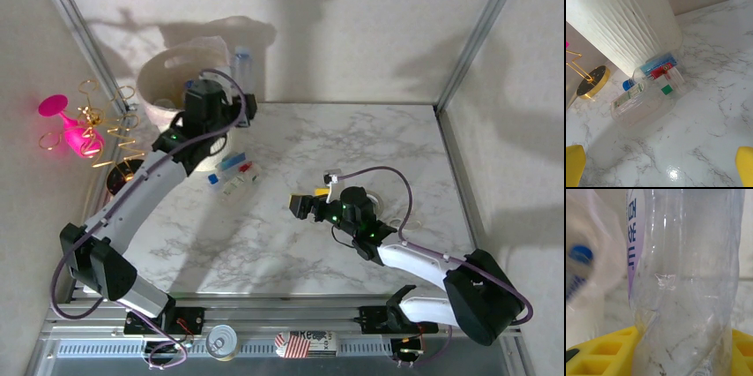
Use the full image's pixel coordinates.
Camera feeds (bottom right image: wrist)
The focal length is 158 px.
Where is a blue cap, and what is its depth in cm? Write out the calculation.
Position in the image: (580, 253)
Opposite edges: (570, 249), (592, 258)
Size in the image = sqrt((592 - 570)^2 + (258 - 249)^2) = 24 px
Real size ≈ 3.7 cm
Depth = focal length * real size / size in the image = 158 * 3.7 / 24 = 24.4 cm
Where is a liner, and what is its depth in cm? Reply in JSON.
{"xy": [572, 225], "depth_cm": 25.0}
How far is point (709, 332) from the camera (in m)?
0.070
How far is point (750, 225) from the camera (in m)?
0.482
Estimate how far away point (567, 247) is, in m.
0.277
